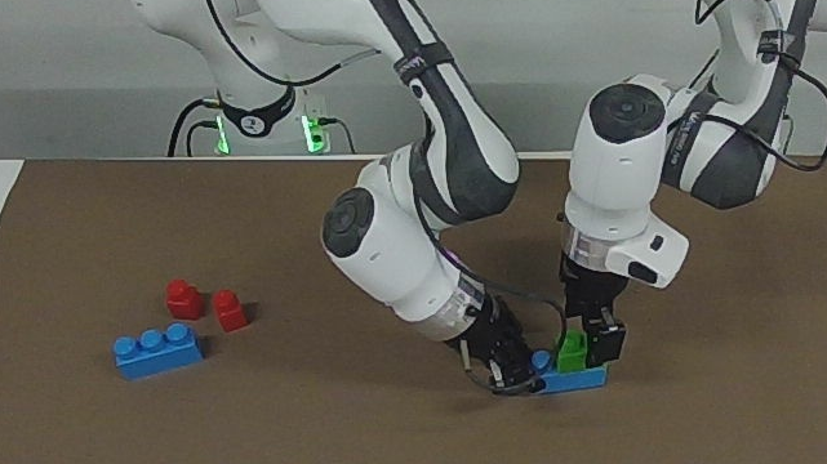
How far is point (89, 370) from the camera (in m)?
1.004
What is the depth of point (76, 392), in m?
0.989
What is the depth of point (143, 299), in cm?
107.2
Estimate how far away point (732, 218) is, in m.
1.176
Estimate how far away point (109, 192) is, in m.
1.181
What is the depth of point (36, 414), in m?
0.968
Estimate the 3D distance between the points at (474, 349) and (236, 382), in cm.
33.2
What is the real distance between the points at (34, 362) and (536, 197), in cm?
71.4
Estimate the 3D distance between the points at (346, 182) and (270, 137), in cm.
20.6
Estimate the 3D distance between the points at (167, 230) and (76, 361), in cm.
23.0
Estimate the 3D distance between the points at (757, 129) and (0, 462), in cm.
92.3
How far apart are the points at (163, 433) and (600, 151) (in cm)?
62.9
